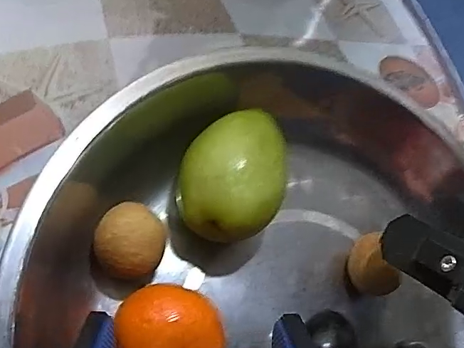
In top-left-origin pixel coordinates, would checking whether the y of the tangerine at (168, 328) is below the y of the green fruit at (231, 174) numerically return true? No
Trimming the picture strip by strip from its bottom, does the tangerine at (168, 328) survive longer than the green fruit at (231, 174)? No
